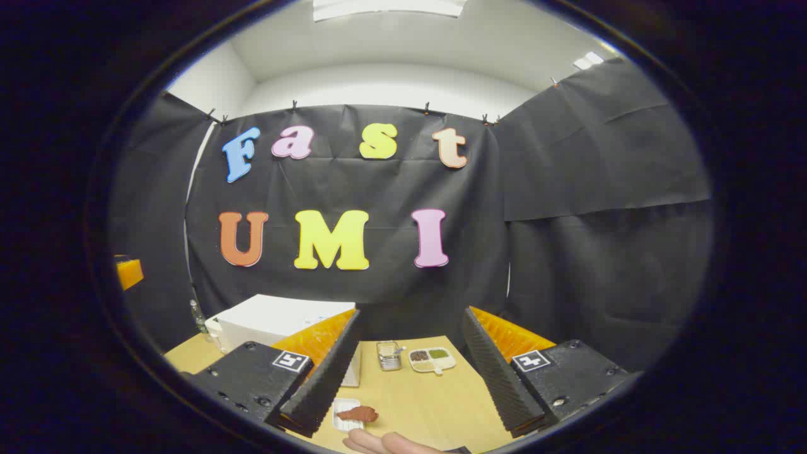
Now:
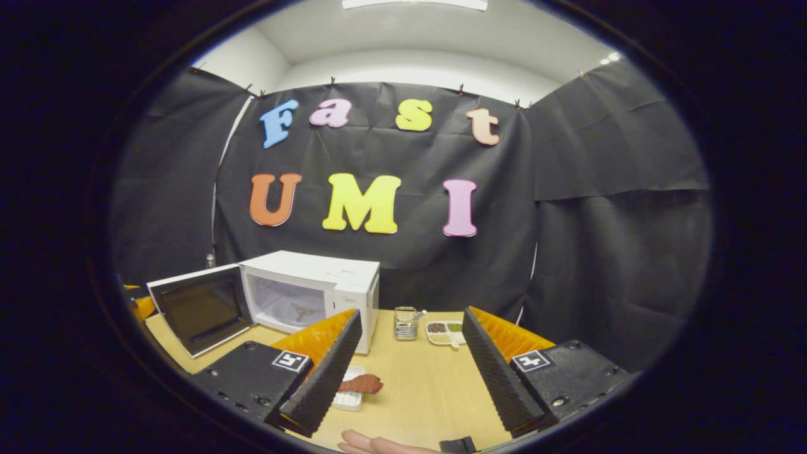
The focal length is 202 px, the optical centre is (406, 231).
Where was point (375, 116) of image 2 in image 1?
[338, 145]
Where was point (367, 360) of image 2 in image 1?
[359, 391]
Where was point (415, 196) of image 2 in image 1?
[384, 229]
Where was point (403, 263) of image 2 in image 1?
[378, 298]
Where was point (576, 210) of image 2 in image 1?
[547, 229]
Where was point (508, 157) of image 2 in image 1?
[476, 179]
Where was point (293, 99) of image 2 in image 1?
[254, 127]
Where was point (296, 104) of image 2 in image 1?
[258, 133]
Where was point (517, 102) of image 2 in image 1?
[484, 117]
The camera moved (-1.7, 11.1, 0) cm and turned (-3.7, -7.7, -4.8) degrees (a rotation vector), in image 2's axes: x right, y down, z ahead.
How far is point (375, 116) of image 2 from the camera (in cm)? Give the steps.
Match in image 1: (338, 145)
Lens distortion: too large to triangulate
Depth ~ 90.1 cm
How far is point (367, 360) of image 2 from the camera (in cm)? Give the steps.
Match in image 1: (359, 391)
Lens distortion: too large to triangulate
Depth ~ 44.4 cm
